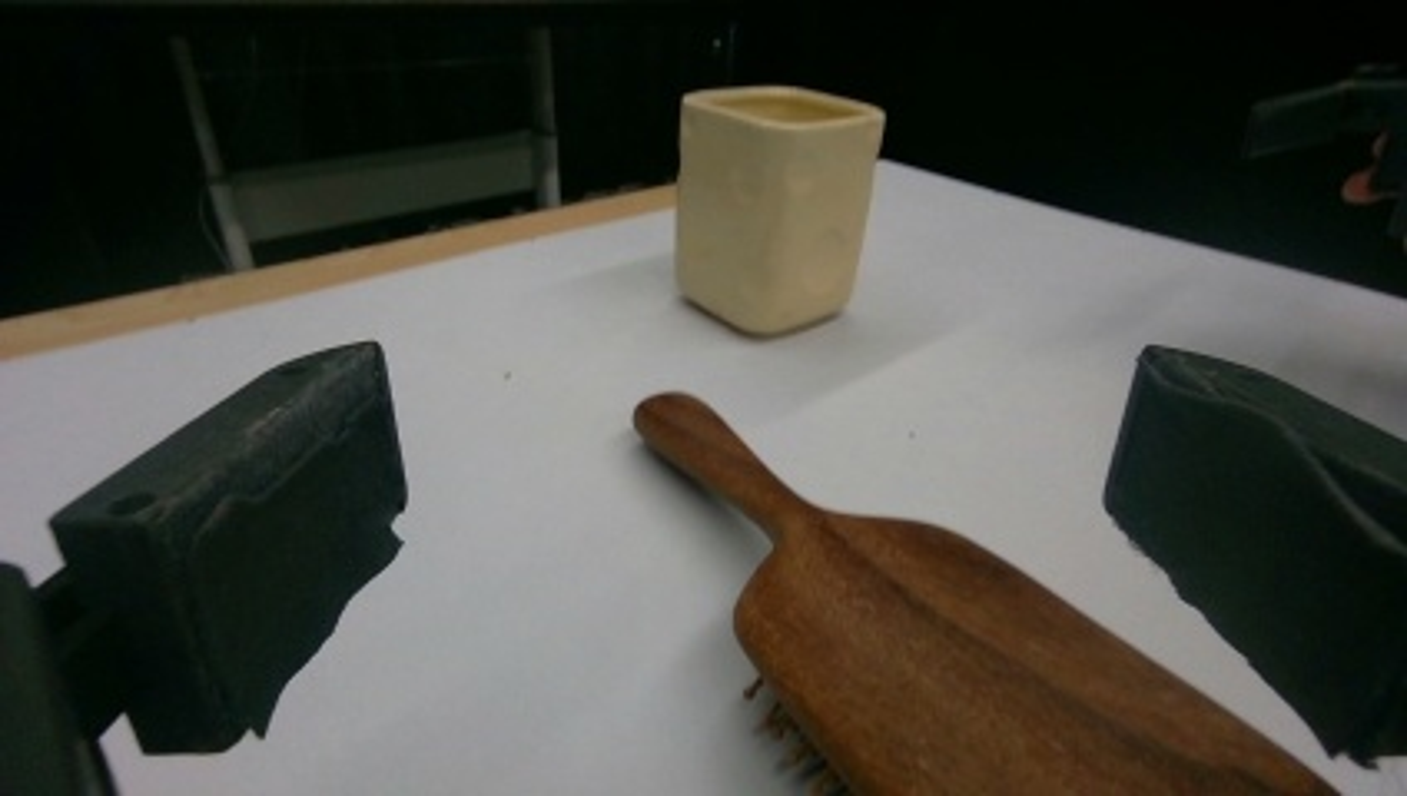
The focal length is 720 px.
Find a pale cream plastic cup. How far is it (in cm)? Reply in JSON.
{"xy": [778, 140], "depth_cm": 32.2}
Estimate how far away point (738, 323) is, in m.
0.379
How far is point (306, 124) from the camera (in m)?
1.516
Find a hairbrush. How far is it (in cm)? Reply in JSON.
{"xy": [954, 688], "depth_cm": 17.1}
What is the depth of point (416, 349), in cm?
35.2
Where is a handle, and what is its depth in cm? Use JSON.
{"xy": [681, 426], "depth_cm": 27.2}
